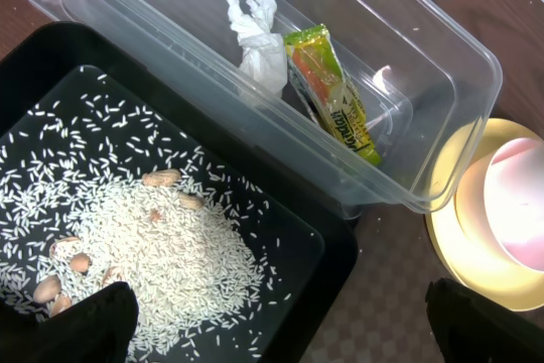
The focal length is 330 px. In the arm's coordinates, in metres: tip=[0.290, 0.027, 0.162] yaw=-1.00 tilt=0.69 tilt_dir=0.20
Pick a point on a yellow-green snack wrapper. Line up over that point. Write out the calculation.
Yellow-green snack wrapper: at (324, 87)
Spot straight below the gripper: (215, 263)
Gap right in the picture ≈ 0.083 m
Gap up in the picture ≈ 0.146 m
Picture right, in the arm's axes = (cos(yaw), sin(yaw)) = (cos(-1.00), sin(-1.00)) = (0.540, -0.841)
Picture up, in the arm's axes = (-sin(yaw), cos(yaw)) = (0.841, 0.540)
Move = gap right × picture right + gap up × picture up = 0.083 × (0.540, -0.841) + 0.146 × (0.841, 0.540) = (0.168, 0.009) m
Target = tip + move = (0.290, 0.027) + (0.168, 0.009) = (0.458, 0.036) m
Distance to move = √(0.168² + 0.009²) = 0.168 m
Lined up before moving (within 0.02 m)? 0.168 ≥ 0.02, so no
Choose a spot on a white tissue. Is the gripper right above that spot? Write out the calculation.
White tissue: at (262, 66)
Spot straight below the gripper: (215, 263)
Gap right in the picture ≈ 0.025 m
Gap up in the picture ≈ 0.150 m
Picture right, in the arm's axes = (cos(yaw), sin(yaw)) = (cos(-1.00), sin(-1.00)) = (0.540, -0.841)
Picture up, in the arm's axes = (-sin(yaw), cos(yaw)) = (0.841, 0.540)
Move = gap right × picture right + gap up × picture up = 0.025 × (0.540, -0.841) + 0.150 × (0.841, 0.540) = (0.140, 0.060) m
Target = tip + move = (0.290, 0.027) + (0.140, 0.060) = (0.430, 0.087) m
Distance to move = √(0.140² + 0.060²) = 0.152 m
Lined up (within 0.02 m)? 0.152 ≥ 0.02, so no
